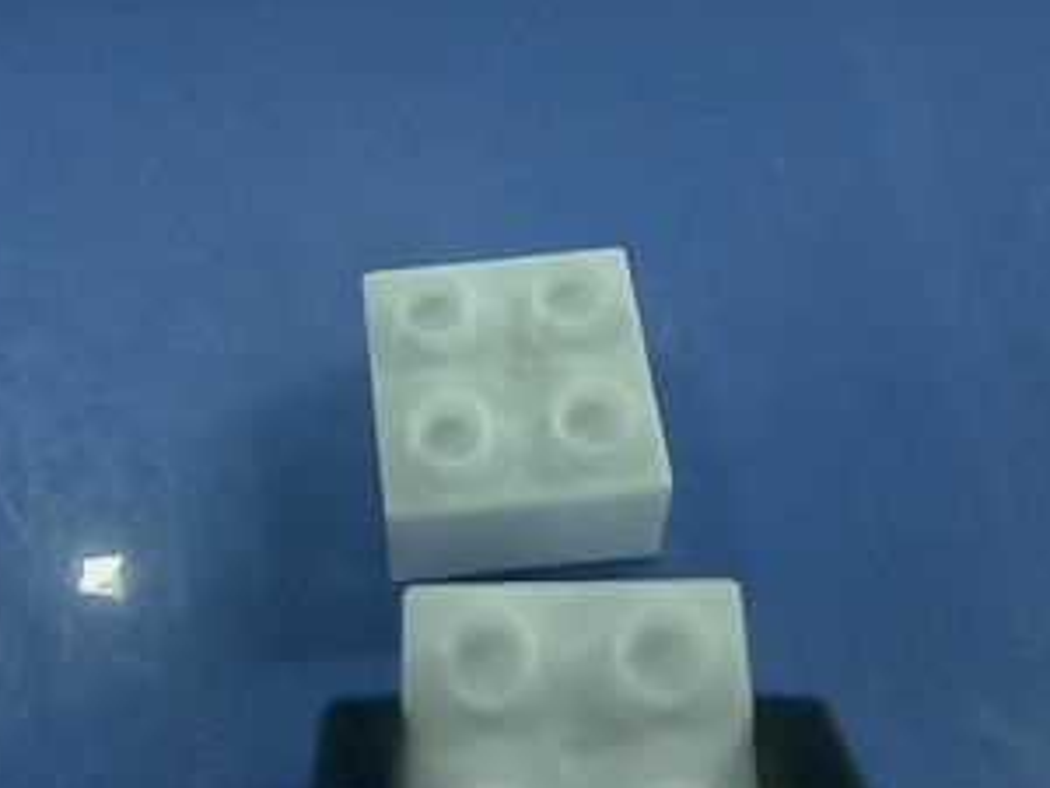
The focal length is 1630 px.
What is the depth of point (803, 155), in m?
0.23
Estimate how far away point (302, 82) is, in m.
0.24
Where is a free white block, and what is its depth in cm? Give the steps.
Location: (523, 439)
Endpoints: (378, 427), (653, 399)
Size in pixels = sqrt((653 - 378)^2 + (427 - 399)^2) = 276 px
Real size ≈ 3.1 cm
Depth = focal length * real size / size in pixels = 1630 * 3.1 / 276 = 18.3 cm
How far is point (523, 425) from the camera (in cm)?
18.4
